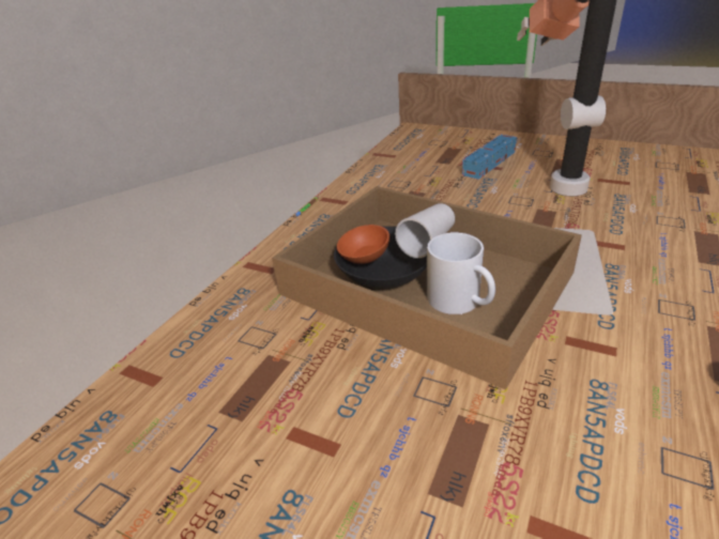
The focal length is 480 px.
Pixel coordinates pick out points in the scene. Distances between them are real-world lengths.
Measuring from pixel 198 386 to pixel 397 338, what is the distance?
0.926 ft

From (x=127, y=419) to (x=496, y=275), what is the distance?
0.591 metres

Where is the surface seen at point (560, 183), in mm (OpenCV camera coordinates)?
(433, -185, 1025)

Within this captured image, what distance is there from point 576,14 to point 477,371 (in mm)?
876

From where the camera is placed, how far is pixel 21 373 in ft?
5.350

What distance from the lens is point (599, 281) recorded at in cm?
78.1

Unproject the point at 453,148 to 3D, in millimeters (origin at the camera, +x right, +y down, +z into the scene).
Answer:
(257, -331, 1311)

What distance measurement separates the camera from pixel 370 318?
70.6 cm

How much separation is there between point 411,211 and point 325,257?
0.195 m

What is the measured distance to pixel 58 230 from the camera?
246.7 cm

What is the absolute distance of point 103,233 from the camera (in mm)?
2402

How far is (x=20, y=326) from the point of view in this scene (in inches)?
72.48

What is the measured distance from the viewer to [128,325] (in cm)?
179.4

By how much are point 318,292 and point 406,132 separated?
0.848m

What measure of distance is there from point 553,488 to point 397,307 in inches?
11.11

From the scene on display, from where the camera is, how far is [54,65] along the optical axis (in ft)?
7.812

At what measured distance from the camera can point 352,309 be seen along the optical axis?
0.722 metres

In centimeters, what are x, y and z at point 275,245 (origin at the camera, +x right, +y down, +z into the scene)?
(-16.5, -4.7, 95.9)
